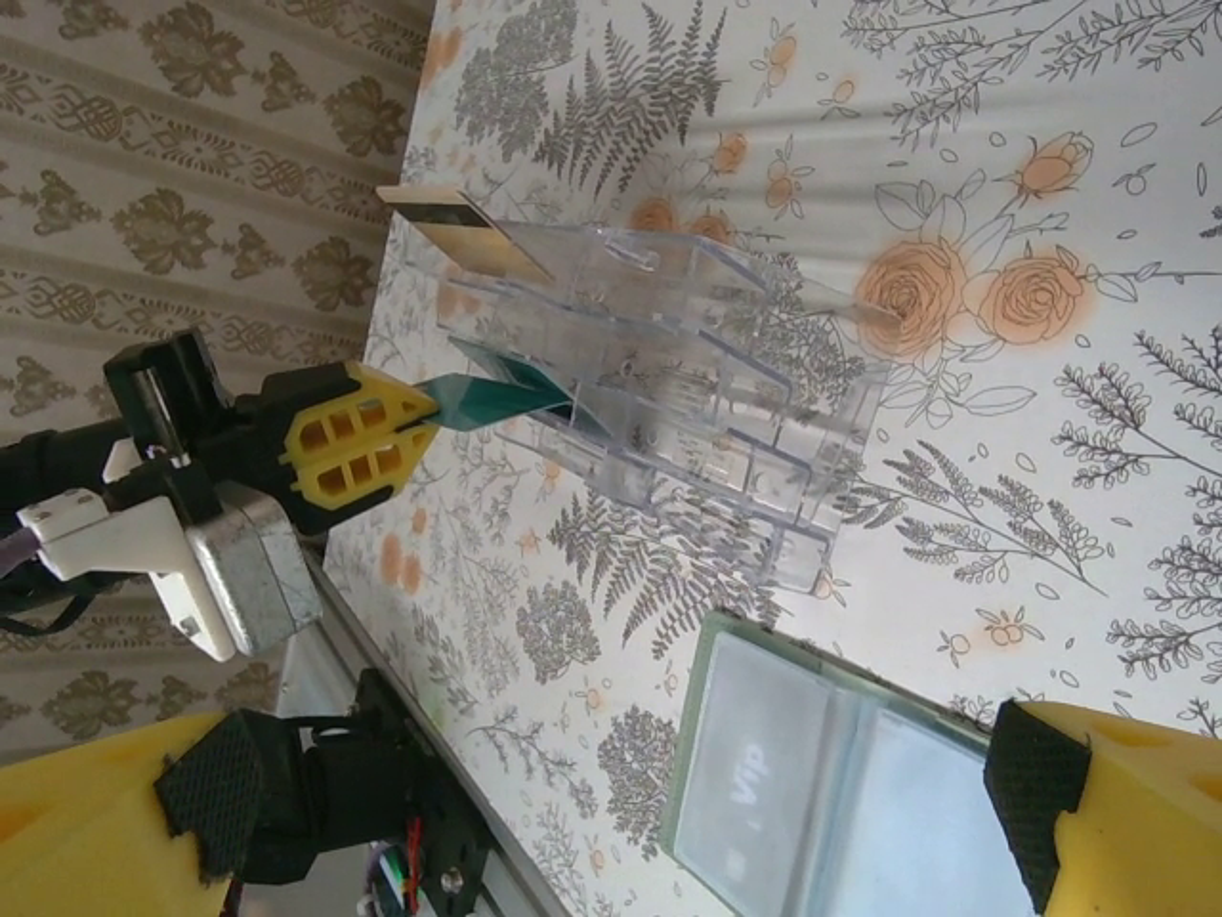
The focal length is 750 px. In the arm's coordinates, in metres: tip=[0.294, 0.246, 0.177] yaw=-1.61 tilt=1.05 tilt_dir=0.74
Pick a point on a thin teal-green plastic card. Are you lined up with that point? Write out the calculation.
Thin teal-green plastic card: at (501, 398)
Spot straight below the gripper: (1107, 675)
Gap right in the image ≈ -0.179 m
Gap up in the image ≈ 0.108 m
Image right, in the arm's axes = (cos(yaw), sin(yaw)) = (cos(-1.61), sin(-1.61)) = (-0.039, -0.999)
Image up, in the arm's axes = (-sin(yaw), cos(yaw)) = (0.999, -0.039)
Move = gap right · image right + gap up · image up = -0.179 · (-0.039, -0.999) + 0.108 · (0.999, -0.039) = (0.115, 0.175) m
Target = tip + move = (0.294, 0.246) + (0.115, 0.175) = (0.409, 0.421) m
Length of the move = √(0.115² + 0.175²) = 0.209 m
Lined up (within 0.02 m)? 0.209 ≥ 0.02, so no
